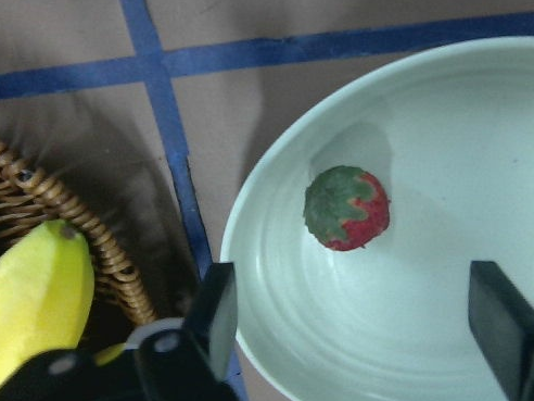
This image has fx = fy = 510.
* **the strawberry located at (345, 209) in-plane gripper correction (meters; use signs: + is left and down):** (0.002, -0.017)
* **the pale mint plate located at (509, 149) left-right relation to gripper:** right
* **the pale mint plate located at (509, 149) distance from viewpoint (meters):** 0.190
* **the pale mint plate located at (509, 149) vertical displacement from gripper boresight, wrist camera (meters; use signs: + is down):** -0.035
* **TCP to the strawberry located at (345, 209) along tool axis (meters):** 0.020
